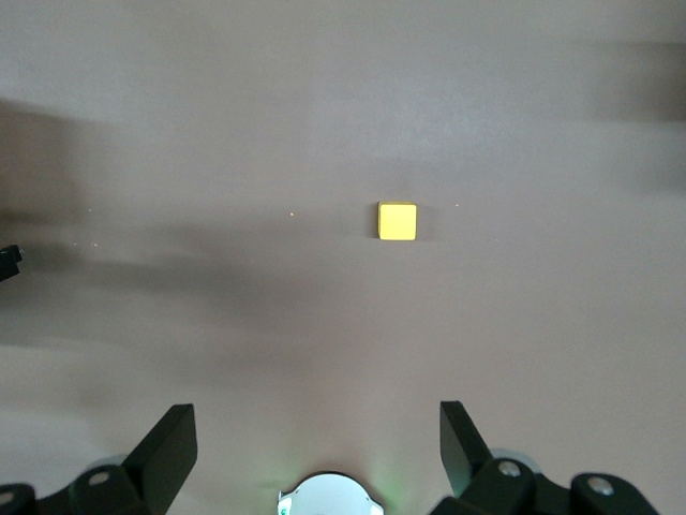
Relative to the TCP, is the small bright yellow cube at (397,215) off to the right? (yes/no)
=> yes
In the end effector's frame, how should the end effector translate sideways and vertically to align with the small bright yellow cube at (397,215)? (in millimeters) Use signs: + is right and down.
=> [86, -72]
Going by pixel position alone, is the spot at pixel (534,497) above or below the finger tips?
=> below
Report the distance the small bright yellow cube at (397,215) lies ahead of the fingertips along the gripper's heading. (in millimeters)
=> 423
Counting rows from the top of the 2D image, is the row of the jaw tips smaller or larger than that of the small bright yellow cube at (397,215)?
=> larger
